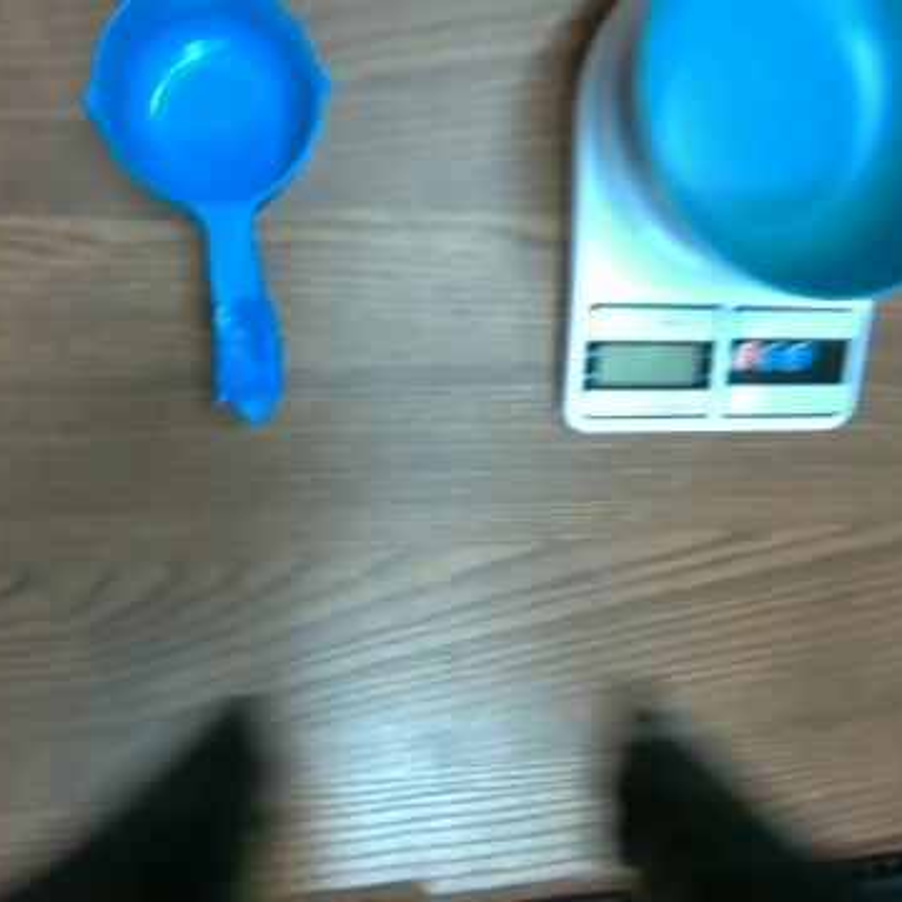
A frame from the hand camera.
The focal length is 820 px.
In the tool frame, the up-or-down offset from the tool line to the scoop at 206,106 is 2.0 in up.
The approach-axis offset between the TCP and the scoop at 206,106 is 12.5 in.
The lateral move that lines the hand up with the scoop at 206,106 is 4.3 in left.
